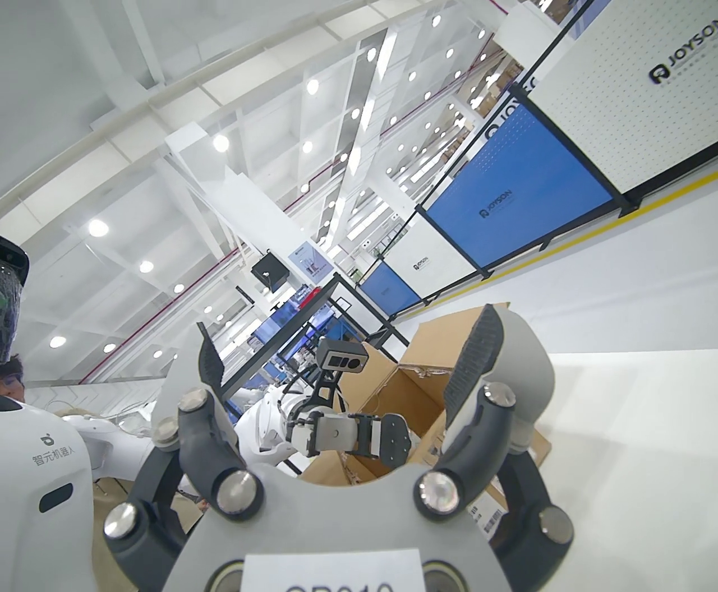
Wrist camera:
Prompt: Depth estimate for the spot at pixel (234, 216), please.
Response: 421.4 centimeters

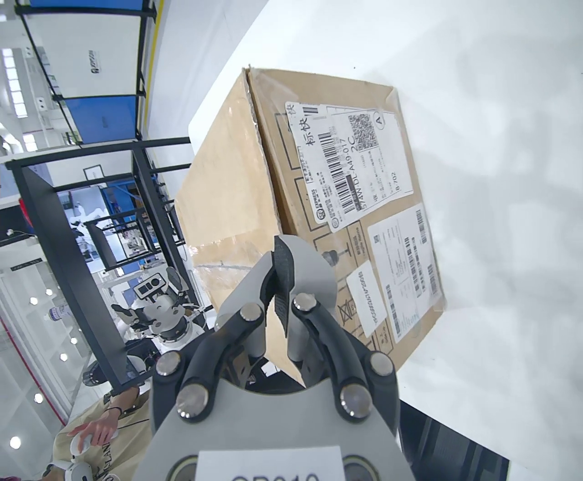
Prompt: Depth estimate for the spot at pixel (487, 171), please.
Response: 16.6 centimeters

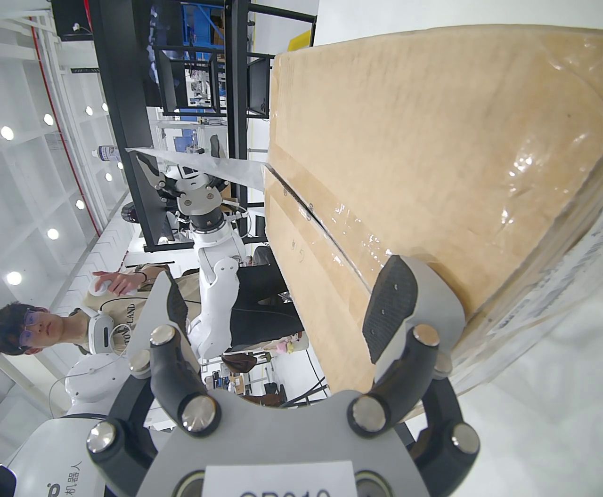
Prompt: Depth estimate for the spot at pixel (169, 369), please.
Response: 6.7 centimeters

